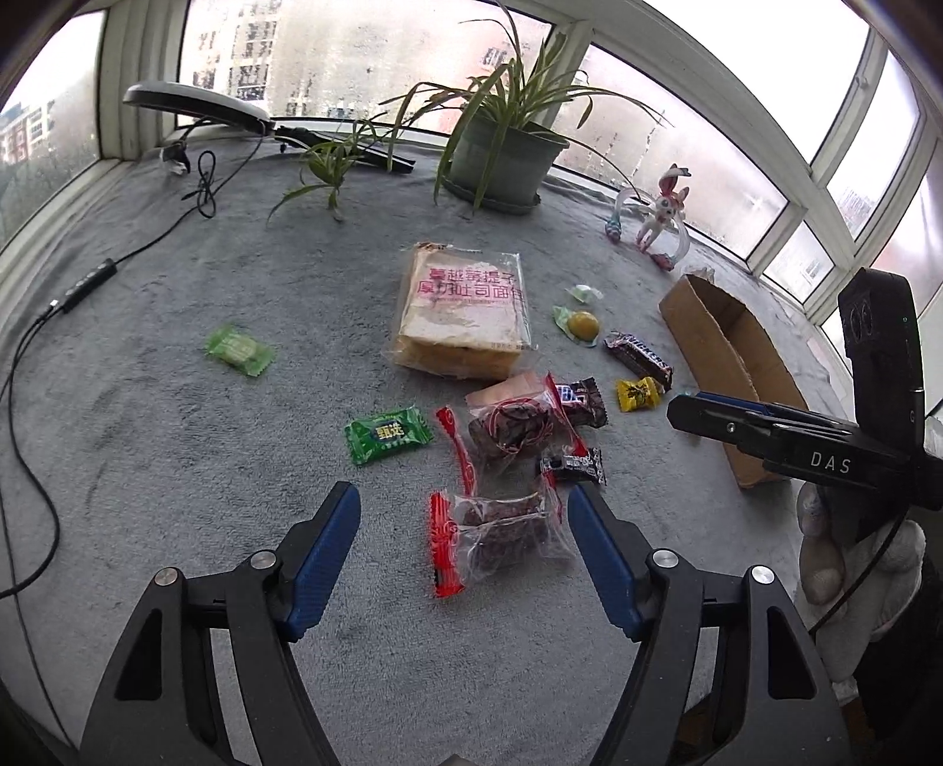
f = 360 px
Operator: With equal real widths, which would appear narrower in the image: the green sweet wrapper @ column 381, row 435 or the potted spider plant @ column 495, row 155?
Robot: the potted spider plant
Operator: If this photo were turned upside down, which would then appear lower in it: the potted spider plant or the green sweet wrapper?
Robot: the potted spider plant
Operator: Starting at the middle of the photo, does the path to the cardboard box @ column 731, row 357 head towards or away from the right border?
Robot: towards
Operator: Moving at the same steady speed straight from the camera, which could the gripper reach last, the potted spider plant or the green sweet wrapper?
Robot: the potted spider plant
